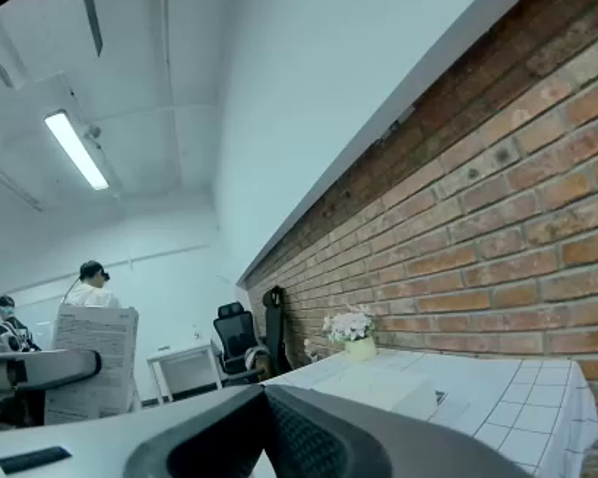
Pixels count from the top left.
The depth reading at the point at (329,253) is 1.1 meters.
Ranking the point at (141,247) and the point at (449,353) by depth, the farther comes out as the point at (141,247).
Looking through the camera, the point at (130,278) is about 2.6 meters away.
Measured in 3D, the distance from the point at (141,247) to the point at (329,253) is 3.1 meters.
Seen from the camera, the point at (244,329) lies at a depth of 2.7 meters.
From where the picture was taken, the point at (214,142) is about 2.7 meters away.
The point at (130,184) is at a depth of 2.7 meters.
